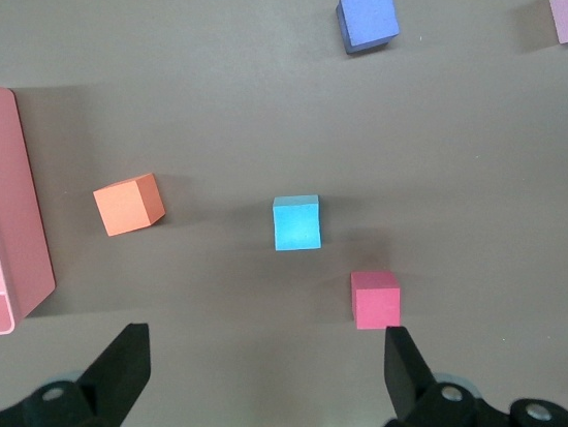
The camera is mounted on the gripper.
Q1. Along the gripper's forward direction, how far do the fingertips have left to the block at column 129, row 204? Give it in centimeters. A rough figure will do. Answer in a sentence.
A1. Along where the gripper points, the separation between its tips and the block at column 129, row 204 is 35 cm.

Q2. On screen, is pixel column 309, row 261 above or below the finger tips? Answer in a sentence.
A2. In the image, pixel column 309, row 261 is above the finger tips.

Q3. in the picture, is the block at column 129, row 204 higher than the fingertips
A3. Yes.

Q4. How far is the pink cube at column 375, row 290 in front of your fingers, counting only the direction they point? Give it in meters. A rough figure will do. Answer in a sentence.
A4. In the gripper's forward direction, the gap from the tips to the pink cube at column 375, row 290 measures 0.35 m.

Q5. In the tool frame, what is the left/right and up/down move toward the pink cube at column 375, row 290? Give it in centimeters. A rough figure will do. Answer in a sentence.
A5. Aligning the claw with the pink cube at column 375, row 290 in the tool frame takes 12 cm to the right and 11 cm down.

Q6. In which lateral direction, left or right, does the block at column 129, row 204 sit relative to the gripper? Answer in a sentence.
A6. Horizontally, the block at column 129, row 204 is offset from the gripper to the left.

